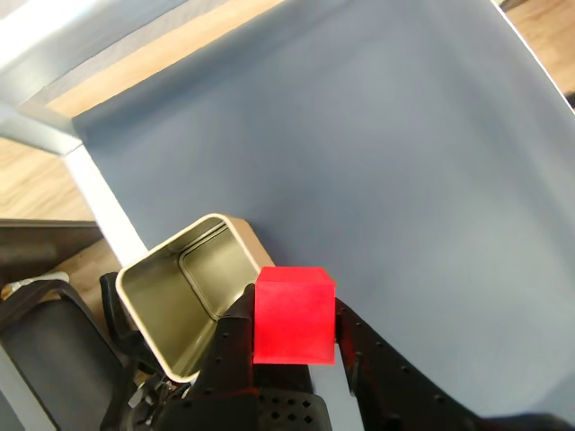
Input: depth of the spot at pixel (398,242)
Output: 20.7 centimeters
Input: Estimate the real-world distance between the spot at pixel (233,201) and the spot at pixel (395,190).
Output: 14.8 centimeters
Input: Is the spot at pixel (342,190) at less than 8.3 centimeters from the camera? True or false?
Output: false
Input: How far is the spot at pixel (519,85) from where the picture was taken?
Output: 19.3 centimeters
